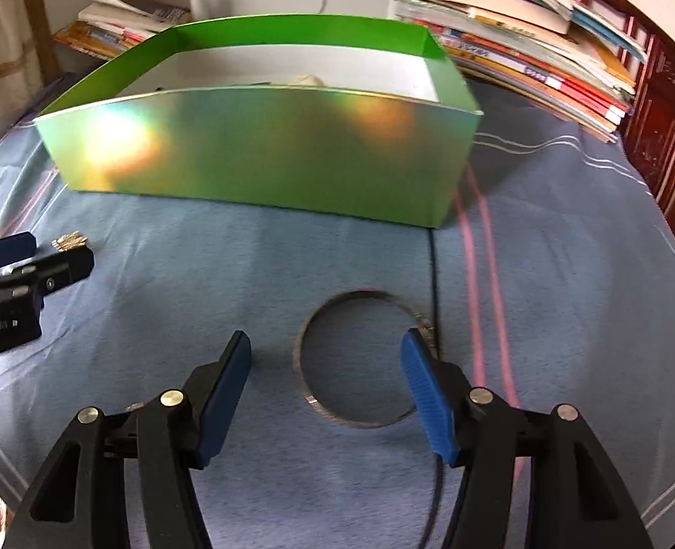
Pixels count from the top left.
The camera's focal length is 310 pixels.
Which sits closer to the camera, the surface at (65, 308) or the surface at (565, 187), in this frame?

the surface at (65, 308)

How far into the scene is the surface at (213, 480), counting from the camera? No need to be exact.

~94 millimeters

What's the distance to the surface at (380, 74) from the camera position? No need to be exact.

~261 millimeters

